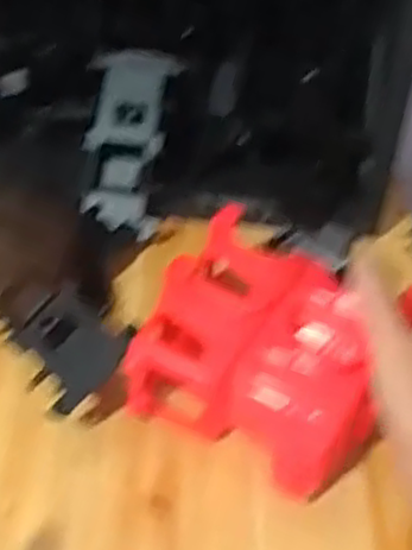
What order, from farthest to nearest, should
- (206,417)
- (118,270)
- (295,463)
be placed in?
1. (118,270)
2. (206,417)
3. (295,463)

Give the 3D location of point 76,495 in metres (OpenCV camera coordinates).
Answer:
(-0.078, 0.131, 0.504)

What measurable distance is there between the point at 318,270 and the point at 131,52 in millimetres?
251

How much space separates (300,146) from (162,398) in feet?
0.767

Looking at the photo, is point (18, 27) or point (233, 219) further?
point (18, 27)

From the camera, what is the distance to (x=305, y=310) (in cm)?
52.2

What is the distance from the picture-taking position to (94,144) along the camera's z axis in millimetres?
650

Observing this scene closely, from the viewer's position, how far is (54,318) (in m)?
0.517

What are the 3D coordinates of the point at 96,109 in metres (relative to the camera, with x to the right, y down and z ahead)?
(-0.089, -0.135, 0.655)

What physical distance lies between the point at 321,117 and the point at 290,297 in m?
0.179

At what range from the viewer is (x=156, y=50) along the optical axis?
0.660 metres

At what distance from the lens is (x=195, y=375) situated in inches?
19.86

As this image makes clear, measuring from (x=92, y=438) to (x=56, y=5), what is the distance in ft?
1.142

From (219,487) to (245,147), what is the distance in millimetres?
274

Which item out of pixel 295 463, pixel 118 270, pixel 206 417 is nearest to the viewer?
pixel 295 463

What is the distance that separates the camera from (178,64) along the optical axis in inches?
25.51

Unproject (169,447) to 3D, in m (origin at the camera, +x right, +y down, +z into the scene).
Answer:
(-0.024, 0.108, 0.536)

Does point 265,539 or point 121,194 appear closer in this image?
point 265,539

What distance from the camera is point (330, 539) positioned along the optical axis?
498 mm

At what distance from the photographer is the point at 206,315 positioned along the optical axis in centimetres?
52.1

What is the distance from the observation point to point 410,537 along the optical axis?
0.477 m

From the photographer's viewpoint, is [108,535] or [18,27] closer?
[108,535]

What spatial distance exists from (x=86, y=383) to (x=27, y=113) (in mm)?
270
